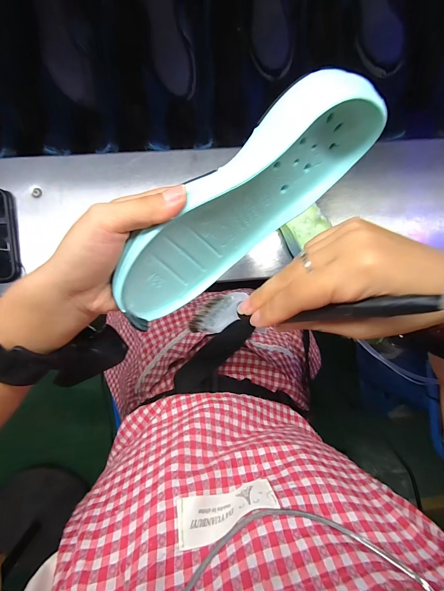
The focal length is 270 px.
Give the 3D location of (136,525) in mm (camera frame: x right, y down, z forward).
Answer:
(-52, 141, 167)

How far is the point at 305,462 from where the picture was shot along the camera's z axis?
0.208 m

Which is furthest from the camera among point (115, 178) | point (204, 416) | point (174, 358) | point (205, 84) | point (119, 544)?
point (205, 84)

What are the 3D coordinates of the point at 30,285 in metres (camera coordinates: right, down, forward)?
(-0.119, -0.006, 0.170)

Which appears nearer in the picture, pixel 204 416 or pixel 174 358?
pixel 204 416

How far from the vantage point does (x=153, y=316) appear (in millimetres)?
221

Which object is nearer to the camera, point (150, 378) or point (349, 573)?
point (349, 573)

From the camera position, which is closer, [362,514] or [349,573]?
[349,573]

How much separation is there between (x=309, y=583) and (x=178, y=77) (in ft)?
2.203

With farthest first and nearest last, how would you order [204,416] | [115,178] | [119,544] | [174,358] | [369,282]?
[115,178]
[174,358]
[204,416]
[119,544]
[369,282]

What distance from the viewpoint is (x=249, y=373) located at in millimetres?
361

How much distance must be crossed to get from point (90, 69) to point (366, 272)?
0.619m

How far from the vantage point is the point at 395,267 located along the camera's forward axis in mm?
138

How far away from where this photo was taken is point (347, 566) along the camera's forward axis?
0.146m

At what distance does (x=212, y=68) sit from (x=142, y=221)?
52.9 cm

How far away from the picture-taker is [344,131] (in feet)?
0.657

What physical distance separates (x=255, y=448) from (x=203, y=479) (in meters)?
0.051

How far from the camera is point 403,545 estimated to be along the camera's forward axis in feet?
0.526

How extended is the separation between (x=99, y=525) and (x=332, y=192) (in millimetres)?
547

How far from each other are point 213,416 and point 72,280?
165 millimetres

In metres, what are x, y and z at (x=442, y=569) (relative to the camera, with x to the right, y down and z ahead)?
(0.119, 0.148, 0.147)

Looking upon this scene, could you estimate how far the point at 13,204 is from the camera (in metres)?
0.462

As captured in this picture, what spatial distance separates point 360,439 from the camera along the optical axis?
42.80 inches
